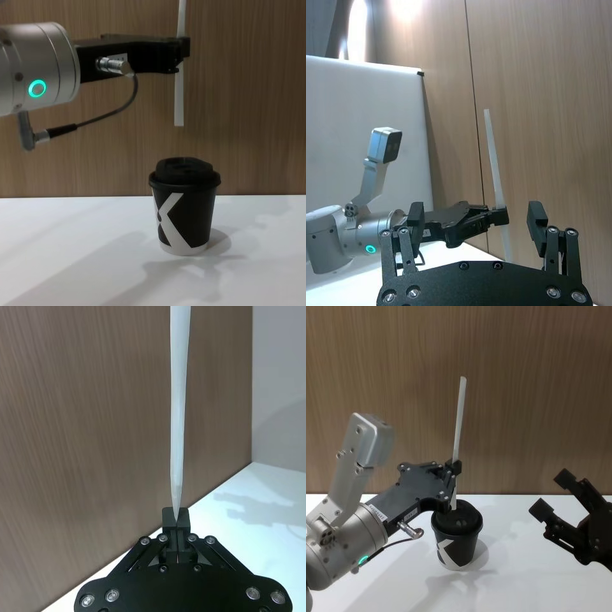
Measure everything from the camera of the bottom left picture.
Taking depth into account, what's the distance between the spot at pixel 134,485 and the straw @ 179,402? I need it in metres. 0.359 metres
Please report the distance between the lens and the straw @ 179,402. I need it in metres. 0.146 metres
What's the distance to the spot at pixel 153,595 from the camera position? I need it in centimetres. 12.0 centimetres
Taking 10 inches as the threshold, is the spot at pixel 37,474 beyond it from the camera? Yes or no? yes
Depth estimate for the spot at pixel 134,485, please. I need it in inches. 19.4 inches
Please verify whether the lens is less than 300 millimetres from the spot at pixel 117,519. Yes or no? no
